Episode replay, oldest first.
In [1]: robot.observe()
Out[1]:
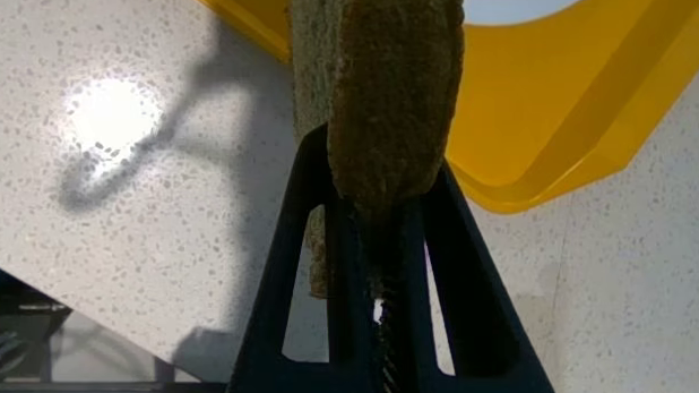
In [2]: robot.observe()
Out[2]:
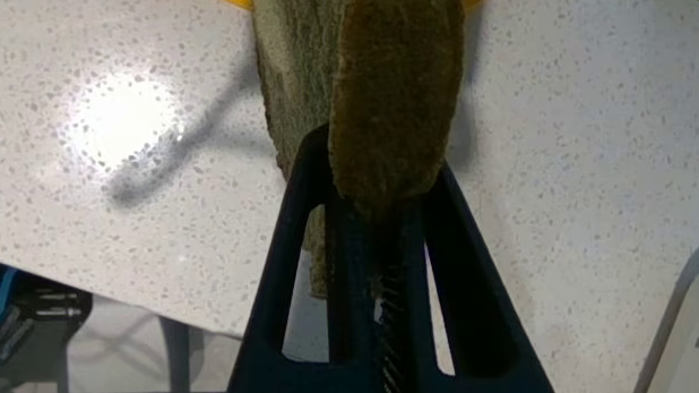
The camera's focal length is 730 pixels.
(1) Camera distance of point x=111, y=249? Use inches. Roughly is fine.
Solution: Roughly 17 inches.
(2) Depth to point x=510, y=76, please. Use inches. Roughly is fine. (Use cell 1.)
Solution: Point x=510, y=76 sits about 18 inches away.
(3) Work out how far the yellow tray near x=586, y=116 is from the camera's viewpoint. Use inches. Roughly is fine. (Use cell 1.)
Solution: About 18 inches from the camera.
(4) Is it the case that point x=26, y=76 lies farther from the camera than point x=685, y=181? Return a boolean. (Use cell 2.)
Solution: false
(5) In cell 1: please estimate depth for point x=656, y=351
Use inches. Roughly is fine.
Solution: Looks like 21 inches.
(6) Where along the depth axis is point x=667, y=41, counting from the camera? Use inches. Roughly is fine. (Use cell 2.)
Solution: Close to 18 inches.
